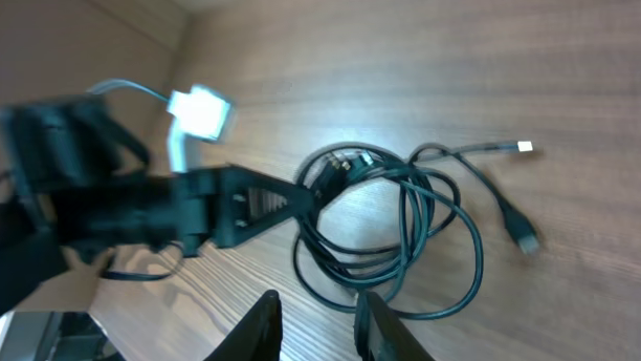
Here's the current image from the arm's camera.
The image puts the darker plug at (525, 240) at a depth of 11.9 inches.
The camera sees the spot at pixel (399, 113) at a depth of 16.9 inches.
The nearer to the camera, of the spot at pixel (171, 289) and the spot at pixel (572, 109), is the spot at pixel (572, 109).
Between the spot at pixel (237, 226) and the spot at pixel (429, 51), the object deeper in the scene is the spot at pixel (429, 51).
